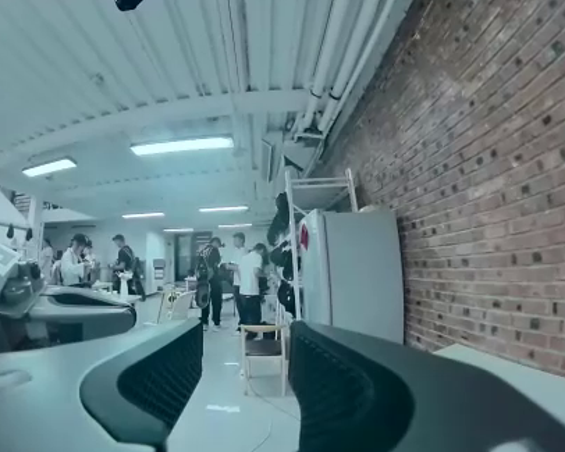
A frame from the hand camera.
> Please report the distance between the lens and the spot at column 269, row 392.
roughly 1.60 meters
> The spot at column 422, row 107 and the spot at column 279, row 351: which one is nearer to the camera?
the spot at column 422, row 107
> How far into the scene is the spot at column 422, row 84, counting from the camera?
roughly 0.94 meters
